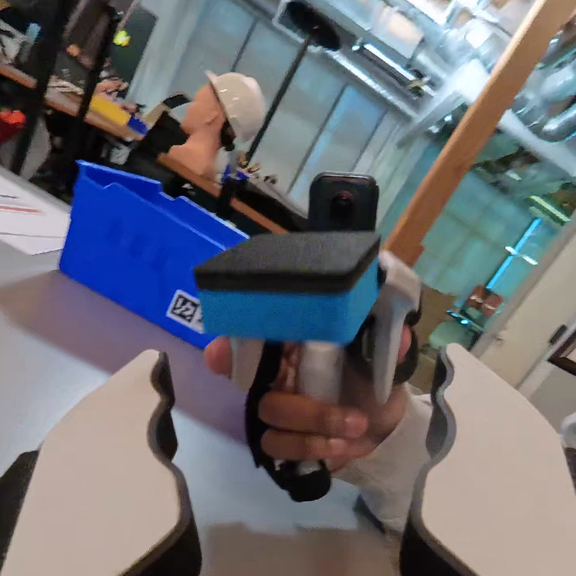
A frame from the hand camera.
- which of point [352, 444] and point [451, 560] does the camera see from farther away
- point [352, 444]
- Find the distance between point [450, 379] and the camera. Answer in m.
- 0.105 m
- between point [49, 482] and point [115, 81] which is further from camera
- point [115, 81]
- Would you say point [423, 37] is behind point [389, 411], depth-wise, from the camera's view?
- yes
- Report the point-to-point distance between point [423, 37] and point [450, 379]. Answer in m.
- 5.524 m
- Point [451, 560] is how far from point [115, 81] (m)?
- 5.641 m
